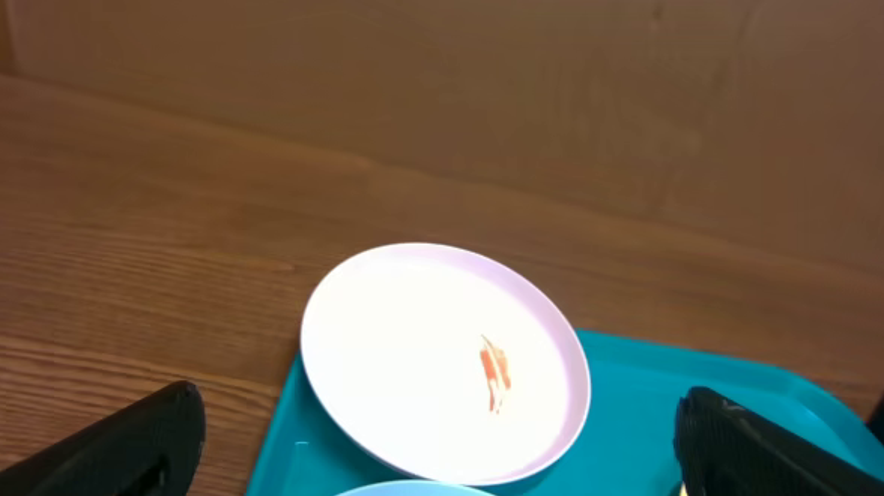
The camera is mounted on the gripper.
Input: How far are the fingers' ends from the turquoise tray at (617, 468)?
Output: Estimated at 9.7 inches.
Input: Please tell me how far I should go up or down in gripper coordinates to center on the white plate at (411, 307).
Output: The gripper should go 5.0 inches down.
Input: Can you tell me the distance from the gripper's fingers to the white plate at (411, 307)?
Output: Estimated at 10.1 inches.
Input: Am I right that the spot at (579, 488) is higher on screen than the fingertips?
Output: No.
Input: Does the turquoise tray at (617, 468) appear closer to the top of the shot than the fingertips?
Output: No.
